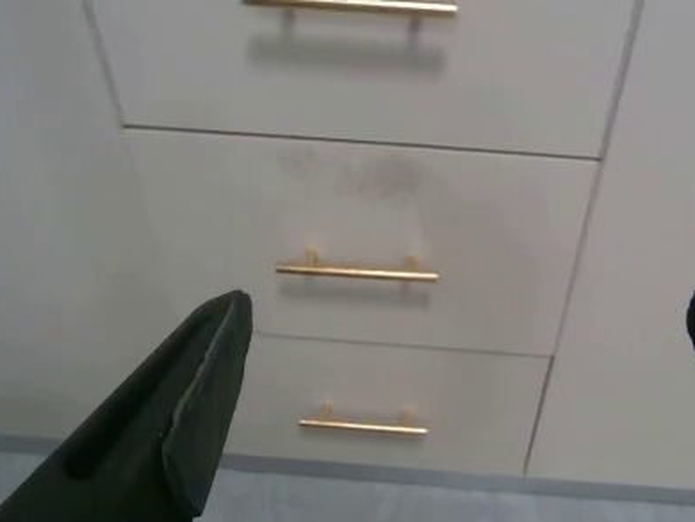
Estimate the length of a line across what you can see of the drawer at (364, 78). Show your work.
Actual size ≈ 38.1 cm
Opposite edges: (114, 78), (615, 78)
Apparent size = 615 - 114 = 501 px
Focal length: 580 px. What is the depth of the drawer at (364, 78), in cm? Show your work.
Depth = focal length · actual size / apparent size = 580 · 38.1 / 501 = 44.1 cm
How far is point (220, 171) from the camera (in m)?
0.49
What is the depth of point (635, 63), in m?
0.42
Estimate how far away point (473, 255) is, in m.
0.53
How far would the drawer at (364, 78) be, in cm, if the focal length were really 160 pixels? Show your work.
Depth = focal length · actual size / apparent size = 160 · 38.1 / 501 = 12.2 cm
